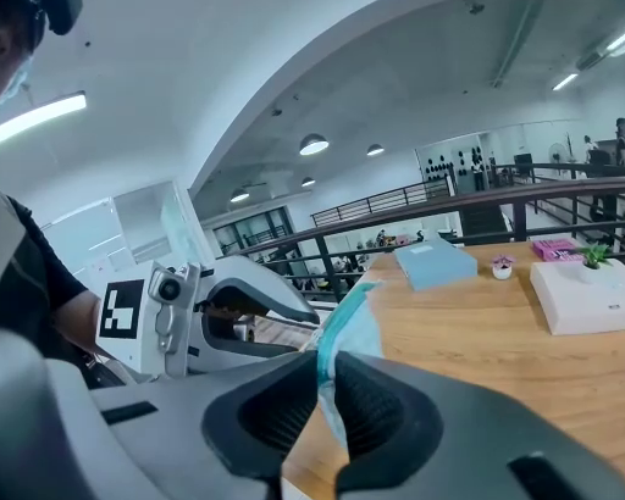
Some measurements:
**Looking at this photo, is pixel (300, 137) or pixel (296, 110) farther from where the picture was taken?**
pixel (300, 137)

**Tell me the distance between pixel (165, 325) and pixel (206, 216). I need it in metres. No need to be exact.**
5.6

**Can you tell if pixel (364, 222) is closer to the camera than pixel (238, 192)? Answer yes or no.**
yes

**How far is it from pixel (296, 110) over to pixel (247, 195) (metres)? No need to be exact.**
2.4

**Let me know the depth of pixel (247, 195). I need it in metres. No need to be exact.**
4.7

